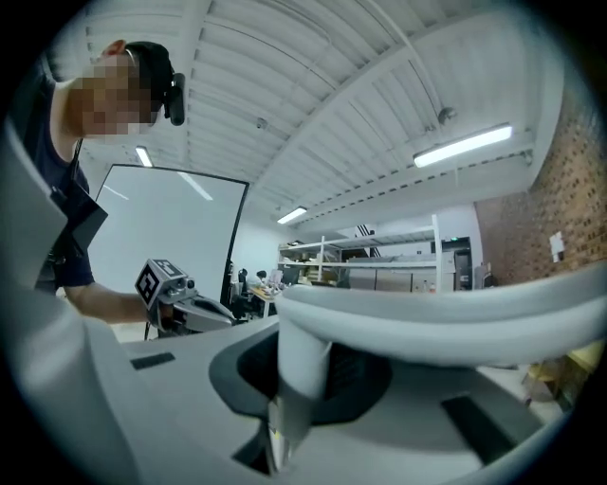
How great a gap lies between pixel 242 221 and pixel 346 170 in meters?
2.842

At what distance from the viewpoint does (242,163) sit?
228.7 centimetres

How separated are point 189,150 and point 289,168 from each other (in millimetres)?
1860

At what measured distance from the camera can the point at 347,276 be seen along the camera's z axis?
404.1cm

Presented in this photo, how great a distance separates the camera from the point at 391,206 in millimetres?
2450

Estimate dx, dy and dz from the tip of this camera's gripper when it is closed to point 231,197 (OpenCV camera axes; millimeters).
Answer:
(-417, -303, 692)

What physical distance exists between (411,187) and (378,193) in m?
0.668

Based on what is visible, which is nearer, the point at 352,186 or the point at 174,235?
the point at 174,235

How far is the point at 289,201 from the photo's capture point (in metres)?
3.531

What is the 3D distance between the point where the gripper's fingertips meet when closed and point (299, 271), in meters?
2.856

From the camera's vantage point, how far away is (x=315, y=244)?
3.048 meters

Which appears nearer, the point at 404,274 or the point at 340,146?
the point at 340,146

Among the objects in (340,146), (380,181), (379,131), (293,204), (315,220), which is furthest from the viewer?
(315,220)

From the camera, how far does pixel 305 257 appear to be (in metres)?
3.668

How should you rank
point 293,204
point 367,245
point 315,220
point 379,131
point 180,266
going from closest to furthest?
point 180,266, point 379,131, point 367,245, point 293,204, point 315,220

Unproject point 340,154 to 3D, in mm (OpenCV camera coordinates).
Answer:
(579, -1239, 1892)

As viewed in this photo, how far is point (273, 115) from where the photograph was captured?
138.1 cm

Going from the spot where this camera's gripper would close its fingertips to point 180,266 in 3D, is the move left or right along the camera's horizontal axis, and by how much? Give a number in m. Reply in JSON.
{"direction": "left", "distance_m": 0.650}

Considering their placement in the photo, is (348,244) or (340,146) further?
(348,244)

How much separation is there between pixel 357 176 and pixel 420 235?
140.3 cm

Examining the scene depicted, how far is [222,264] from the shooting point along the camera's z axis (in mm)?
715

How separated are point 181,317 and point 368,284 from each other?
3.964 metres

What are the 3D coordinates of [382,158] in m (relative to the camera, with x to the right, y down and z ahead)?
(1.192, -1.181, 1.777)

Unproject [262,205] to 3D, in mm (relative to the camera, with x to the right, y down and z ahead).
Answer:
(-1103, -938, 3850)

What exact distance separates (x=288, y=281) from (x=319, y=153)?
2.473 meters

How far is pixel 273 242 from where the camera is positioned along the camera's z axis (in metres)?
4.161

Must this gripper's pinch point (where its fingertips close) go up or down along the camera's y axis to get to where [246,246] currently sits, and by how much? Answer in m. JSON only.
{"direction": "down", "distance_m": 0.165}
